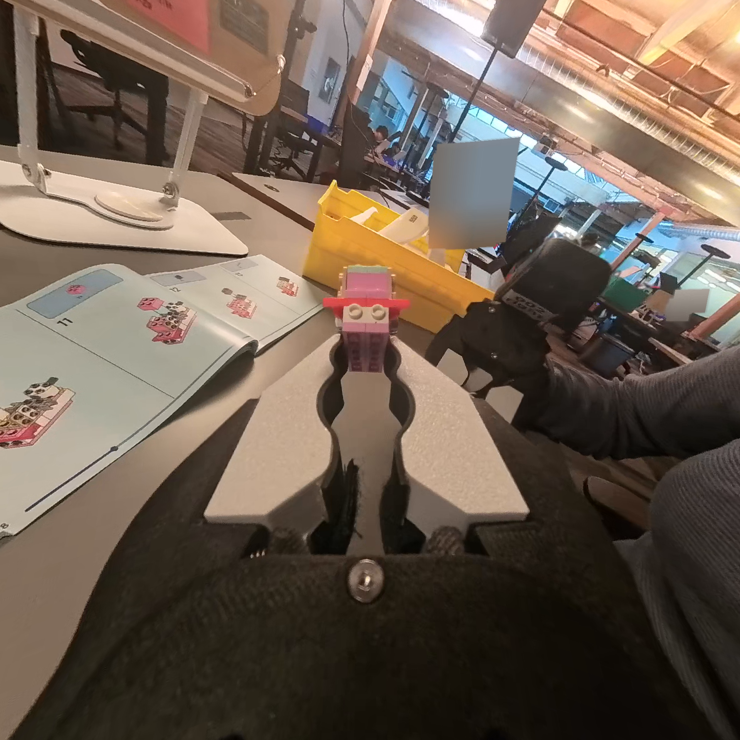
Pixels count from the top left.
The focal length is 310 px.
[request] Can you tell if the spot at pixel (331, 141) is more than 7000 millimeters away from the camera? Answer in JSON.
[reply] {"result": false}
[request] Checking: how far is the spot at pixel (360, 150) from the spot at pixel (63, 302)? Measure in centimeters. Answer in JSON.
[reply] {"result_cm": 243.6}
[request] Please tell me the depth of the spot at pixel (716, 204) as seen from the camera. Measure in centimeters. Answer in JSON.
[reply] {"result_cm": 455.0}
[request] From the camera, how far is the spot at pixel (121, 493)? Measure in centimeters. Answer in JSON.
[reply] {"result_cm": 15.3}
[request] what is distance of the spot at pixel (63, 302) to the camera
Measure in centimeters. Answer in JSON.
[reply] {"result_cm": 20.8}
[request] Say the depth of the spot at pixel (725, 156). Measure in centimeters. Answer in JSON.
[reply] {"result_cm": 402.6}
